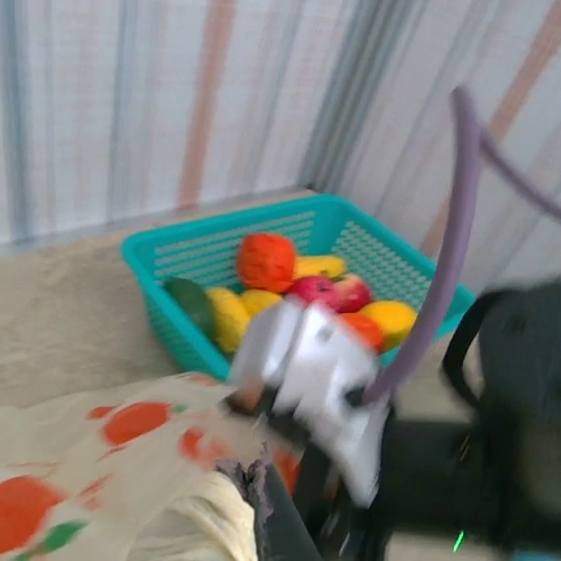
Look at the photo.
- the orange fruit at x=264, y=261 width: 7.0 cm.
